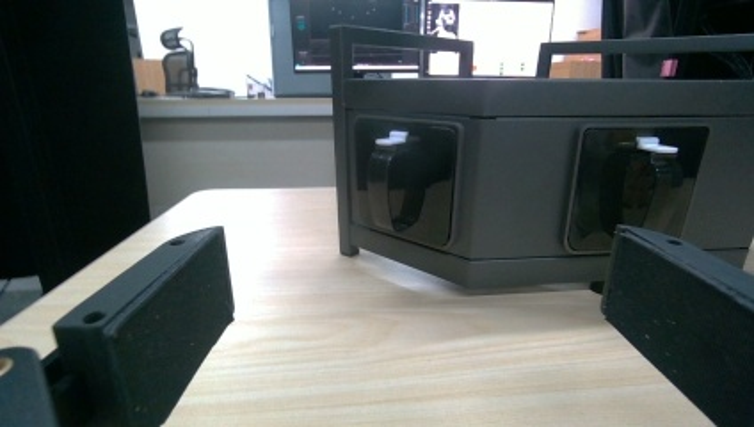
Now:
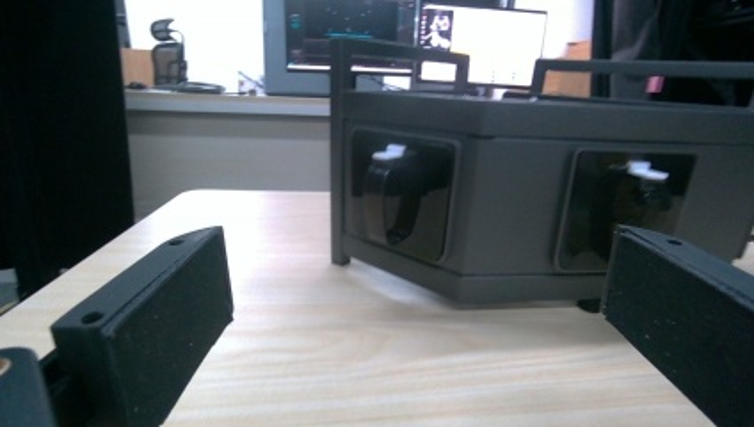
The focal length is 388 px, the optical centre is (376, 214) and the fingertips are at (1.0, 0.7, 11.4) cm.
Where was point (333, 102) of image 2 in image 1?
[334, 92]
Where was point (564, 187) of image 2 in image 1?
[571, 167]
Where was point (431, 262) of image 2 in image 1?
[438, 248]
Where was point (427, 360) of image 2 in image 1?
[436, 344]
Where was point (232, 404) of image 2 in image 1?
[241, 390]
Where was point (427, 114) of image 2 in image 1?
[428, 98]
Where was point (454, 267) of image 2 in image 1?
[462, 252]
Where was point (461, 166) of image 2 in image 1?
[464, 148]
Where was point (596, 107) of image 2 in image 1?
[601, 81]
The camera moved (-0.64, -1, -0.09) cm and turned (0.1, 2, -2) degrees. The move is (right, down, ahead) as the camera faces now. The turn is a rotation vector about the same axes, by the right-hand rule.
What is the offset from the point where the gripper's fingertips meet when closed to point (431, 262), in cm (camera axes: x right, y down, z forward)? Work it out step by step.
Match in image 1: (438, 248)
Lens distortion: small
Without the rotation = (438, 248) rotated by (-0.1, -2, 2) degrees = (423, 250)
Shift in y = 250 - 262 = -12 px
Pixels from centre = 250 - 214 = 36 px
Depth = (focal length * move down - pixels from centre * move ahead) / shift = (388 * (-1) - 36 * (-0.09)) / (-12) = (-388 - (-3.24)) / (-12) = -384.76 / (-12) = 32.1 cm
Right of the camera = (x - centre x) * depth / focal length = (431 - 376) * 32.1 / 388 = 4.6 cm
Down from the camera = (y - centre y) * depth / focal length = (262 - 214) * 32.1 / 388 = 4.0 cm
Offset = (right, down, depth) - fingertips = (4.6, 4.0, 32.1) - (1.0, 0.7, 11.4) = (3.6, 3.3, 20.7) cm
Between the fingers? no
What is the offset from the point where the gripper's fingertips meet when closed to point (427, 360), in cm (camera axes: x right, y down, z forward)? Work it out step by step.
Match in image 1: (436, 344)
Lens distortion: small
Without the rotation = (436, 344) rotated by (-0.1, -2, 2) degrees = (418, 346)
Shift in y = 346 - 360 = -14 px
Pixels from centre = 346 - 214 = 132 px
Depth = (focal length * move down - pixels from centre * move ahead) / shift = (388 * (-1) - 132 * (-0.09)) / (-14) = (-388 - (-11.88)) / (-14) = -376.12 / (-14) = 26.9 cm
Right of the camera = (x - centre x) * depth / focal length = (427 - 376) * 26.9 / 388 = 3.5 cm
Down from the camera = (y - centre y) * depth / focal length = (360 - 214) * 26.9 / 388 = 10.1 cm
Offset = (right, down, depth) - fingertips = (3.5, 10.1, 26.9) - (1.0, 0.7, 11.4) = (2.5, 9.4, 15.5) cm
Between the fingers? no
